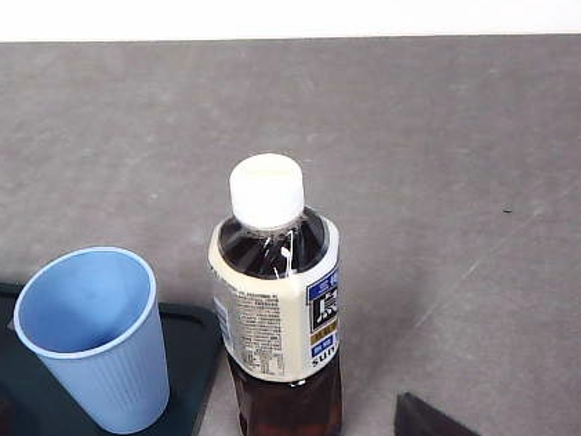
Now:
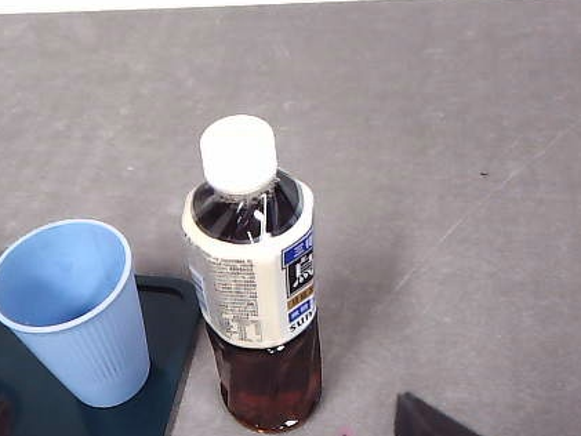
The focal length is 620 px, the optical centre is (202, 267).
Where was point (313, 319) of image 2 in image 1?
[336, 354]
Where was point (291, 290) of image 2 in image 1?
[315, 325]
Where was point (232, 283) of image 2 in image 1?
[256, 317]
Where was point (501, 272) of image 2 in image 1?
[524, 311]
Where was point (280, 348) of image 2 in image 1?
[302, 382]
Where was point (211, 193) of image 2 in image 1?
[238, 228]
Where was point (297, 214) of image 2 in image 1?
[323, 251]
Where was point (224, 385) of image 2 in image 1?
[243, 416]
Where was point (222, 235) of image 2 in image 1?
[249, 270]
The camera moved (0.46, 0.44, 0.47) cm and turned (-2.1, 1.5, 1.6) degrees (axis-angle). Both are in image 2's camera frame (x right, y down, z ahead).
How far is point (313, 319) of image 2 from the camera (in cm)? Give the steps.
In image 1: (336, 354)
Lens distortion: small
Corrected for the turn = (336, 354) rotated by (2.1, -1.5, -1.6) degrees = (321, 327)
Parallax in x = 321 − 313 = 8 px, too small to triangulate
Depth by eye ≈ 32.3 cm
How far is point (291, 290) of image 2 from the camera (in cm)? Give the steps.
In image 1: (315, 325)
Lens distortion: small
Corrected for the turn = (315, 325) rotated by (2.1, -1.5, -1.6) degrees = (299, 299)
Parallax in y = 299 − 290 = 9 px, too small to triangulate
Depth by eye ≈ 28.6 cm
